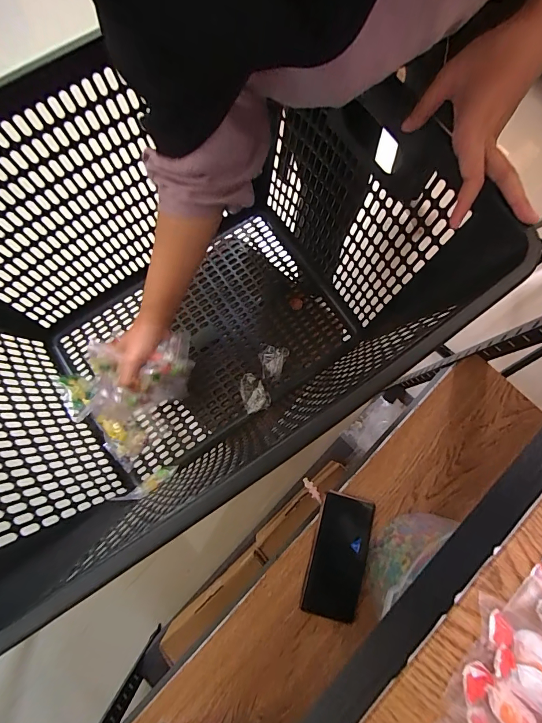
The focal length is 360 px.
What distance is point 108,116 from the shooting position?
40.5cm

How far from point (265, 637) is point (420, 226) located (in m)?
0.570

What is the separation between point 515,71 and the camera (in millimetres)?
258

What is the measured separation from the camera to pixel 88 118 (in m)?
0.394

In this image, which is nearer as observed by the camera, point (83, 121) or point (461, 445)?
point (83, 121)

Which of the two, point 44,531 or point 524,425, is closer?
point 44,531

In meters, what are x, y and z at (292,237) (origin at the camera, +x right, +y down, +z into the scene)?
(0.037, -0.215, 0.619)

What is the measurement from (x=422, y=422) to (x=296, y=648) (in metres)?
0.370

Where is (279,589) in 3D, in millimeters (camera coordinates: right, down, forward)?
(13, 326, 515)

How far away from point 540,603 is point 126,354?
0.421 meters

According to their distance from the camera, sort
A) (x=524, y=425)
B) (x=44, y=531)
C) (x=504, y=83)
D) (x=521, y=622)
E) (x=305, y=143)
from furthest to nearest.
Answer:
(x=524, y=425), (x=305, y=143), (x=44, y=531), (x=504, y=83), (x=521, y=622)

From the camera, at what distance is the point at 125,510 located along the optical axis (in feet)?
1.566

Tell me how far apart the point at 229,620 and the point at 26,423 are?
15.20 inches

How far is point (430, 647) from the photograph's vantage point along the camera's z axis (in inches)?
7.20

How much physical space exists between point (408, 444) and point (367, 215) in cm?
33.9

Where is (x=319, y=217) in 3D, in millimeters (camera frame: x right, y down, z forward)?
(73, -218, 540)

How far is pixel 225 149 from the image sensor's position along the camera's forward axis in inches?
12.81

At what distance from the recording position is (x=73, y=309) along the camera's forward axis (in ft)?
1.964

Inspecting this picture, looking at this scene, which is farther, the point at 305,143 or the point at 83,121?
the point at 305,143

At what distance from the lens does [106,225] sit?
521 millimetres

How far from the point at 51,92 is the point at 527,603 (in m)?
0.549

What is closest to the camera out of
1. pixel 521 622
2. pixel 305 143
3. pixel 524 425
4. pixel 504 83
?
pixel 521 622

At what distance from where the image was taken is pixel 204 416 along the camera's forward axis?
57.4 centimetres
